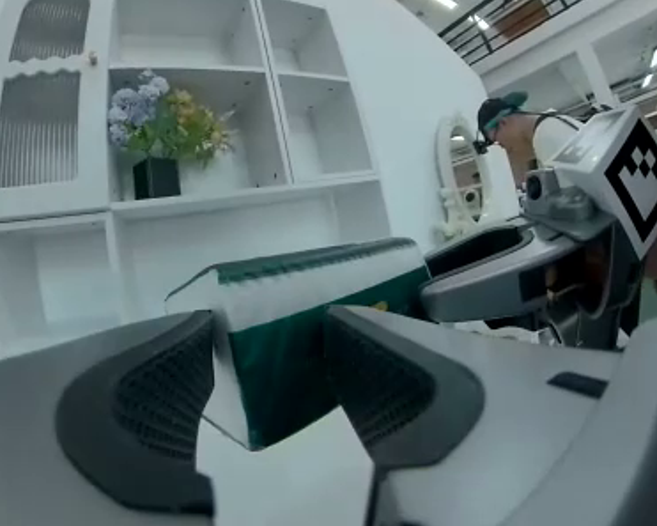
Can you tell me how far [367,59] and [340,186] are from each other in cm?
87.5

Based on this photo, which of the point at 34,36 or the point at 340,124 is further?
the point at 340,124

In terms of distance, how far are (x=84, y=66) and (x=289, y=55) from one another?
79.3 cm

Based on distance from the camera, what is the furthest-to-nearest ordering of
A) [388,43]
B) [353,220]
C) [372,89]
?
1. [388,43]
2. [372,89]
3. [353,220]

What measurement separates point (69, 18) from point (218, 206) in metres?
0.620

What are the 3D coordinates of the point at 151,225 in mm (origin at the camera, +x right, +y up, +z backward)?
(-482, 81, -631)

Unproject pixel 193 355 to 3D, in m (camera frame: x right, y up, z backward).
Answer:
(-0.042, -0.032, -0.083)

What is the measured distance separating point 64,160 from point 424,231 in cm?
135.5

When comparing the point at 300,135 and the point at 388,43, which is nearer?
the point at 300,135

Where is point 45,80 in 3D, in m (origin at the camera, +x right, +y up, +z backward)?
(-0.569, 0.335, -0.261)

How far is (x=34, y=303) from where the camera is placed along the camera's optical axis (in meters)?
0.447

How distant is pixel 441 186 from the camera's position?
1.395 metres

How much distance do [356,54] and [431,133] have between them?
1.988 ft

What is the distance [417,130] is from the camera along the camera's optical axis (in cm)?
130.1

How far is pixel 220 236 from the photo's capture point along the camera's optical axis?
2.456 ft

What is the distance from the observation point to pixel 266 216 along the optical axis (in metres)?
0.830

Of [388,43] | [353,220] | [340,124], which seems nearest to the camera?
[340,124]

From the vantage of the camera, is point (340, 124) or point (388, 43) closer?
point (340, 124)

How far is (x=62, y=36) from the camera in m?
0.253

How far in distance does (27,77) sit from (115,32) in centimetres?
28.4

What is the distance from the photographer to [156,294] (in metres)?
0.656

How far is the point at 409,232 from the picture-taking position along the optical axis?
4.015ft

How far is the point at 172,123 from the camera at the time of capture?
0.493 m
